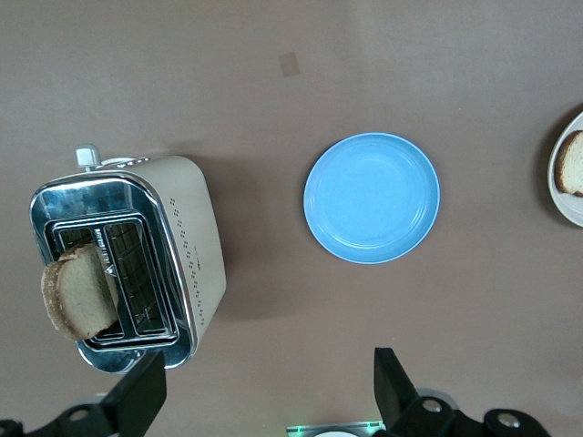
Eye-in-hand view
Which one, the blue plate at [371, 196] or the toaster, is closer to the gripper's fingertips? toaster
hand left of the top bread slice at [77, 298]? No
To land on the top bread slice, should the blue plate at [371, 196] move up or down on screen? down
